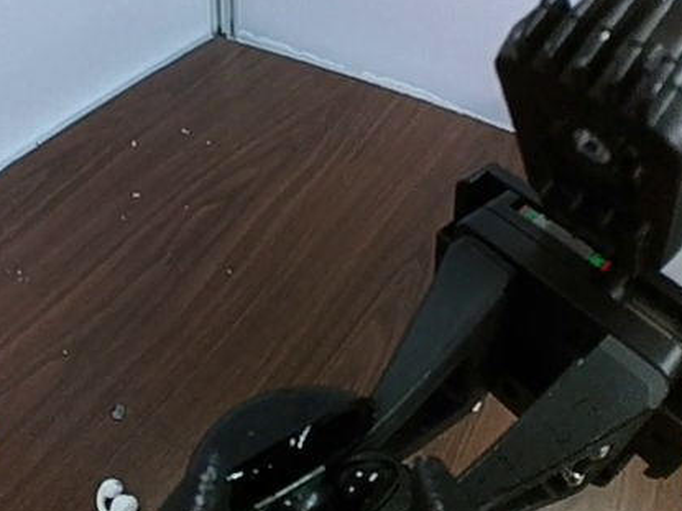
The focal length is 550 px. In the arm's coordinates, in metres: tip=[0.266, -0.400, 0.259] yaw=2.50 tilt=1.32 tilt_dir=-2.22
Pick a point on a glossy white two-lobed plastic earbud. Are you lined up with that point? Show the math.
Glossy white two-lobed plastic earbud: pixel (119, 506)
Where the gripper would land if it went straight down: (316, 502)
Gap right in the image ≈ -0.112 m
Gap up in the image ≈ 0.066 m
Image right, in the arm's axes = (cos(yaw), sin(yaw)) = (cos(2.50), sin(2.50)) = (-0.801, 0.598)
Image up, in the arm's axes = (-sin(yaw), cos(yaw)) = (-0.598, -0.801)
Move = gap right × image right + gap up × image up = -0.112 × (-0.801, 0.598) + 0.066 × (-0.598, -0.801) = (0.050, -0.120) m
Goal = tip + move = (0.266, -0.400) + (0.050, -0.120) = (0.316, -0.520) m
Length of the move = √(0.050² + (-0.120)²) = 0.130 m
Lined up (within 0.02 m)? 0.130 ≥ 0.02, so no
